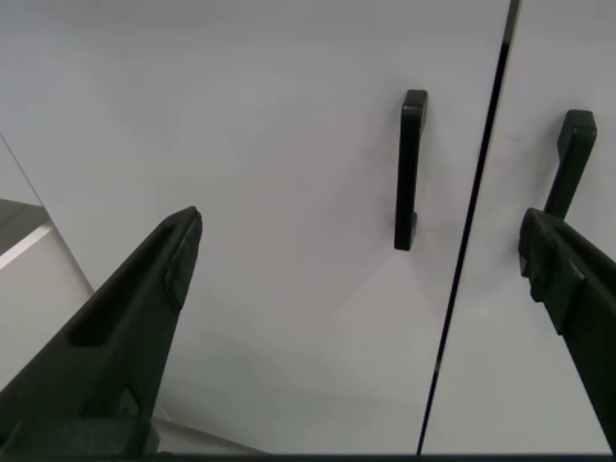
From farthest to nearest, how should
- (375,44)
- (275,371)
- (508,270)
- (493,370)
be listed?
(275,371), (493,370), (508,270), (375,44)

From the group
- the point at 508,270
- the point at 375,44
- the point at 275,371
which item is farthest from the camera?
the point at 275,371

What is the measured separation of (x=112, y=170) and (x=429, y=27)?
27.0cm

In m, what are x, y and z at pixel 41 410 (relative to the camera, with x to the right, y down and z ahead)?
(-0.040, 0.027, 0.065)

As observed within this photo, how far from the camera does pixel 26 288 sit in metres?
0.445

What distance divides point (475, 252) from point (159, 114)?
0.241 m

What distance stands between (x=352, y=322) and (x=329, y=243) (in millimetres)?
93

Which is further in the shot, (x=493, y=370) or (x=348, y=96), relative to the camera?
(x=493, y=370)

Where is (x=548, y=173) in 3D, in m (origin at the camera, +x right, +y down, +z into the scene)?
(0.140, -0.033, 0.232)

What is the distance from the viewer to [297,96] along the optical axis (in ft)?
0.828

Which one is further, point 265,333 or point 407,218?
point 265,333

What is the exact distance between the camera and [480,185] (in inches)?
9.89

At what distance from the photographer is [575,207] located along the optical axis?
23.9cm

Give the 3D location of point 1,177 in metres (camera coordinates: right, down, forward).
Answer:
(-0.295, -0.052, 0.419)

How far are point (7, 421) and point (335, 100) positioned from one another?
21.9 centimetres

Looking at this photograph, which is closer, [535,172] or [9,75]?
[535,172]

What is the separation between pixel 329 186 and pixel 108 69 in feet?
0.553

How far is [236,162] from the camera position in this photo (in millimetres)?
300

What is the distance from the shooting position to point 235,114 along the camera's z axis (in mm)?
275

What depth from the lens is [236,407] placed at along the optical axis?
0.569m

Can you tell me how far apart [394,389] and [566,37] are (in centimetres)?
34.5

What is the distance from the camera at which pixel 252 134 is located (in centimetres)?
28.0

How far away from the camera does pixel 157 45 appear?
0.263 m
